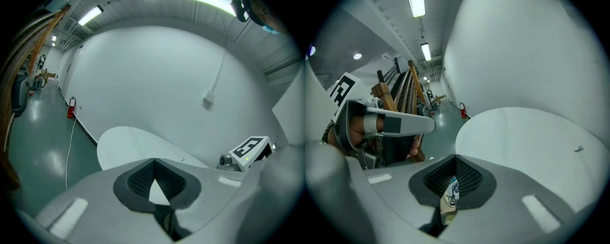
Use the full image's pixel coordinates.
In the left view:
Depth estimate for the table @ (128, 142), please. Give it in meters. 0.365 m
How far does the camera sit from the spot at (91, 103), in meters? 0.908 m
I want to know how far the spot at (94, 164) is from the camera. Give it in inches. 27.9 in
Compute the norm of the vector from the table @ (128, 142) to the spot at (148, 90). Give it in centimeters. 55.9 cm
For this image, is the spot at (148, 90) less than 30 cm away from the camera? nope
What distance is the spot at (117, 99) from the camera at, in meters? 0.788 m
